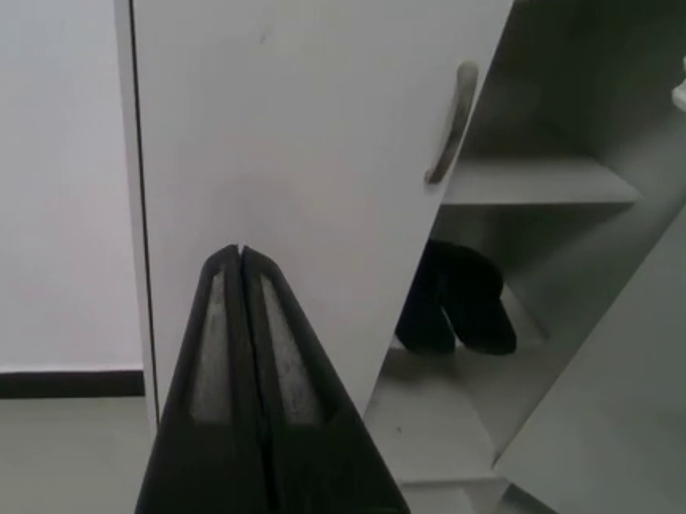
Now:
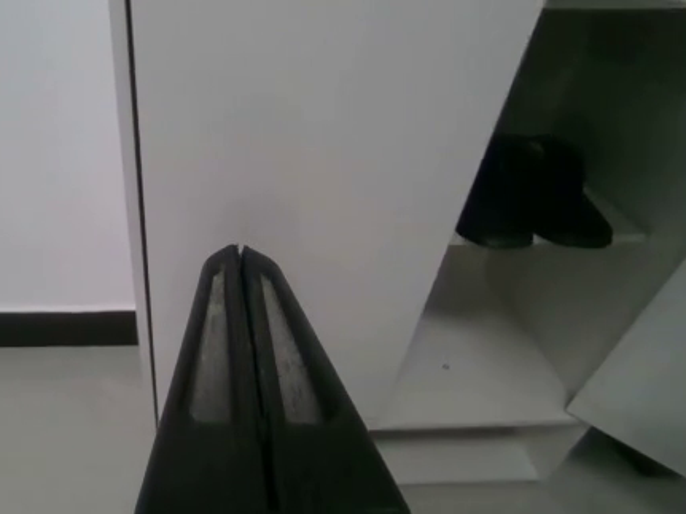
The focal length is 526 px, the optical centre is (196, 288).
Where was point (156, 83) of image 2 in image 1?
[166, 280]
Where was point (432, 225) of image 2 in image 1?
[369, 353]
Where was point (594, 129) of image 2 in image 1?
[515, 245]
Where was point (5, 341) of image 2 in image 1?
[30, 393]
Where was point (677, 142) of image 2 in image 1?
[565, 274]
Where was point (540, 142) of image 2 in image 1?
[471, 255]
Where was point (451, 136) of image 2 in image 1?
[378, 302]
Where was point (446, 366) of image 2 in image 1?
[399, 428]
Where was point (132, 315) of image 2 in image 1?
[139, 373]
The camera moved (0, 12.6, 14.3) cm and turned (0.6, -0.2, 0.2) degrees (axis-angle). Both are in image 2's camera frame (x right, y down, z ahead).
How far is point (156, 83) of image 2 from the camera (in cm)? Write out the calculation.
Match in image 1: (166, 280)
Lens distortion: small
Corrected for the turn = (166, 280) rotated by (-0.6, 0.2, -0.2) degrees = (168, 286)
Disparity in y = 286 − 83 = 203 px
Pixels from centre = 286 − 288 = -2 px
Depth = (focal length × move down − pixels from centre × move ahead) / disparity = (526 × 12.6 − (-2) × 14.3) / 203 = (6627.6 − (-28.6)) / 203 = 6656.2 / 203 = 32.8 cm
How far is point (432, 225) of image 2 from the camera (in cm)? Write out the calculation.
Match in image 1: (369, 353)
Lens distortion: small
Corrected for the turn = (369, 353) rotated by (-0.6, 0.2, -0.2) degrees = (372, 358)
Disparity in y = 358 − 225 = 133 px
Pixels from centre = 358 − 288 = 70 px
Depth = (focal length × move down − pixels from centre × move ahead) / disparity = (526 × 12.6 − 70 × 14.3) / 133 = (6627.6 − 1001) / 133 = 5626.6 / 133 = 42.3 cm
